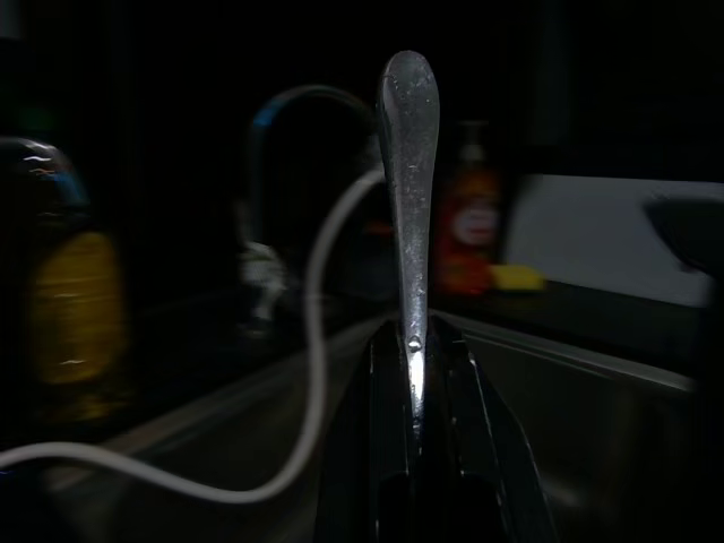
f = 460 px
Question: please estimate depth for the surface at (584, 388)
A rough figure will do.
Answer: approximately 583 mm

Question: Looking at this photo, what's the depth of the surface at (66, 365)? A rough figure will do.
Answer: approximately 391 mm

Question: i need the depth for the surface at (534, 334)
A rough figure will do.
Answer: approximately 644 mm

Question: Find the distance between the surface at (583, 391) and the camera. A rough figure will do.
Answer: approximately 583 mm

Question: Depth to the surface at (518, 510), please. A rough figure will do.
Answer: approximately 62 mm

